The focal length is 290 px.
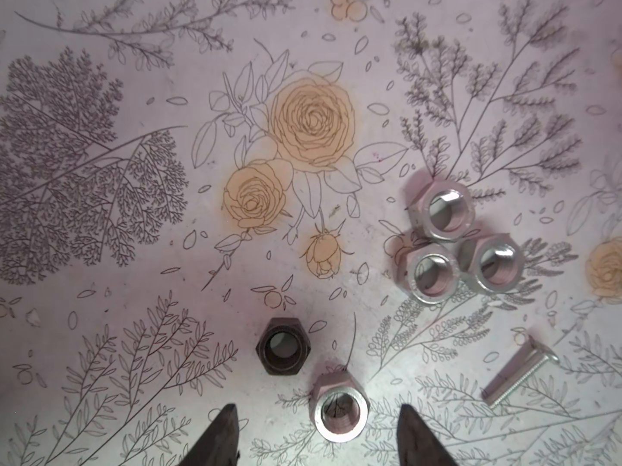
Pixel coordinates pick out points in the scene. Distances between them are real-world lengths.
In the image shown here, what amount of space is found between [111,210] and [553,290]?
0.200 m

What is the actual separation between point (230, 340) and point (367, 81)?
0.400 ft

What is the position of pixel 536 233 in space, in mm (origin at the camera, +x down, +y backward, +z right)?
(0, -131, 106)

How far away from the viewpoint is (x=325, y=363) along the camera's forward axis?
126mm

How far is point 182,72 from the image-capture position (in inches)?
5.03

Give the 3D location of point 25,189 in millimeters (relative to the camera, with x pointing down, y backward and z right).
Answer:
(-16, -124, -116)

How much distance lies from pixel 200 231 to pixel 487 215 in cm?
12.8

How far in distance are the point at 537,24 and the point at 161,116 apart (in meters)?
0.172

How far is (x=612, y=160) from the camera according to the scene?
134 mm

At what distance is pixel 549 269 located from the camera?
0.131 meters

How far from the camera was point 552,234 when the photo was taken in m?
0.132

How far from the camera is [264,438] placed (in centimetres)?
12.4

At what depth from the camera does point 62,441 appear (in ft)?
0.399

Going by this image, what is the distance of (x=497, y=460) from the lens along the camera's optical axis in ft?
0.418
